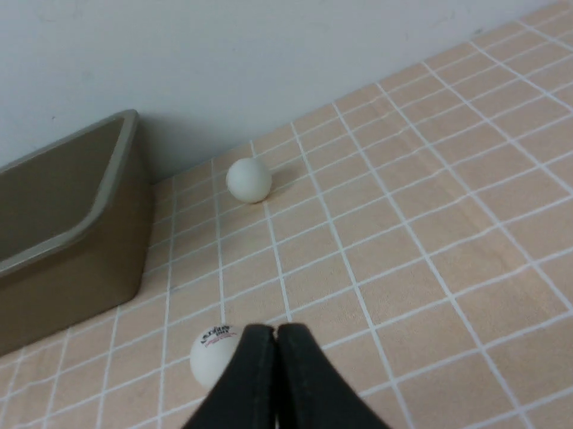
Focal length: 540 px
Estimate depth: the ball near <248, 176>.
Around 45.9 cm
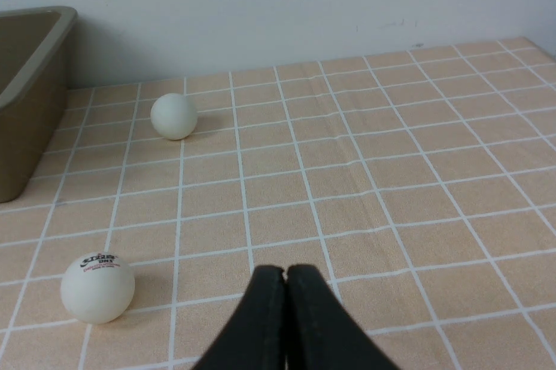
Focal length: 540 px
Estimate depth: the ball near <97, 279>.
Around 29.2 cm
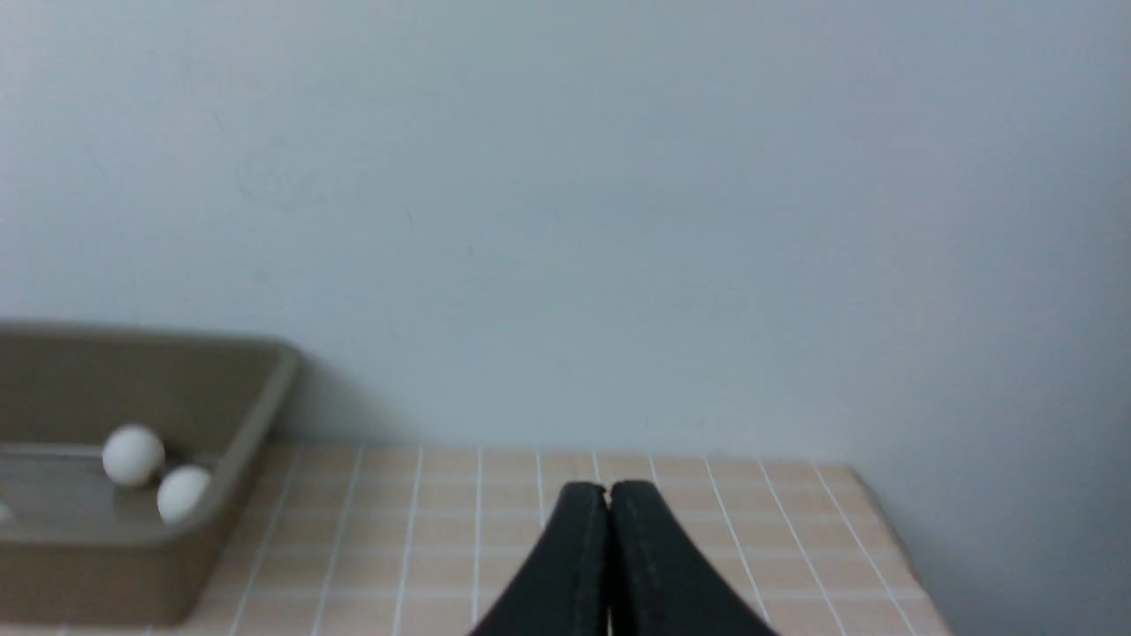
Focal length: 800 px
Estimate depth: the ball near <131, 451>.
Around 57.2 cm
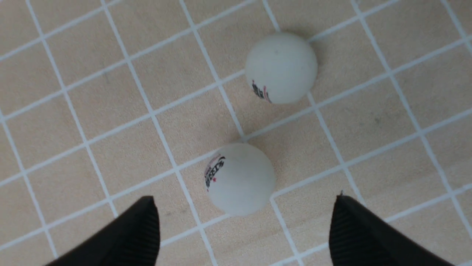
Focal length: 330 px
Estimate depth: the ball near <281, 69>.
Around 16.8 cm
